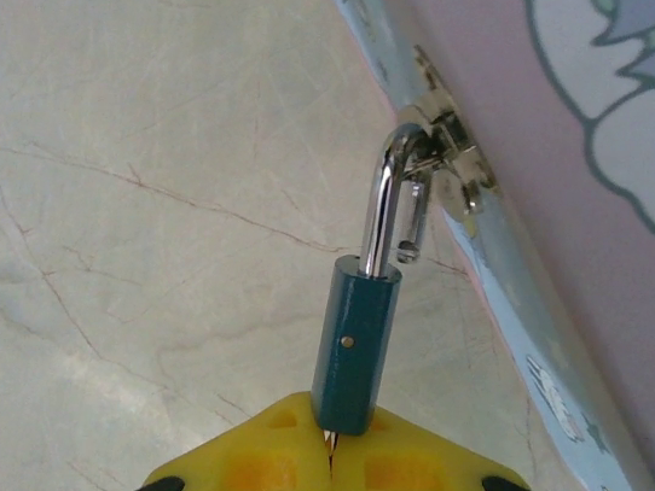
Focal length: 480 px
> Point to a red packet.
No red packet in view, so I can't say.
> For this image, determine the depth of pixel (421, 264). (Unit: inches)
Pixel (421, 264) sits about 4.9 inches away.
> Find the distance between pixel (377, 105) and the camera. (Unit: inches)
5.1 inches.
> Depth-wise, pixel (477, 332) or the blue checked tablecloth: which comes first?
The camera can't see the blue checked tablecloth from here.
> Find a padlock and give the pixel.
(353, 343)
